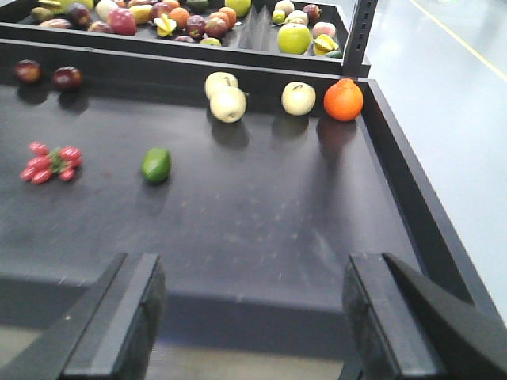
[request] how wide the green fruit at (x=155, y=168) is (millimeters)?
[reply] 48 mm.
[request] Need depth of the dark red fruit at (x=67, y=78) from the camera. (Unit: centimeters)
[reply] 92.5 cm.
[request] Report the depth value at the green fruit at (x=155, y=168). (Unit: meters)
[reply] 0.670 m.
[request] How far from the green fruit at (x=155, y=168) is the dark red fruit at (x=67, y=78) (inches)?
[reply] 16.9 in.
